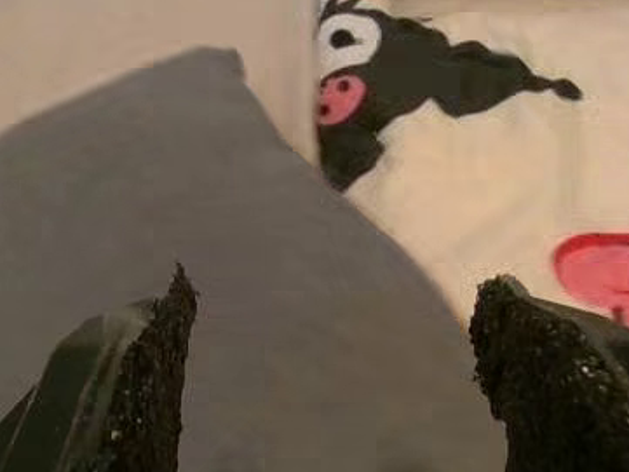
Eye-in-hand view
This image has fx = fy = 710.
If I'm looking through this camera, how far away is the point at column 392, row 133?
The point at column 392, row 133 has a depth from the camera of 46.0 cm.
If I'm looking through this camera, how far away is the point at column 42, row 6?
The point at column 42, row 6 has a depth from the camera of 64.1 cm.
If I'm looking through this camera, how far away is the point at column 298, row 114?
The point at column 298, row 114 has a depth from the camera of 51.4 cm.
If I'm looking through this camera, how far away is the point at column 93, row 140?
The point at column 93, row 140 has a depth from the camera of 36.6 cm.
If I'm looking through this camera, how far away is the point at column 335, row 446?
The point at column 335, row 446 has a depth from the camera of 22.6 cm.
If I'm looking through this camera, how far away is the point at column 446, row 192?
The point at column 446, row 192 has a depth from the camera of 41.9 cm.
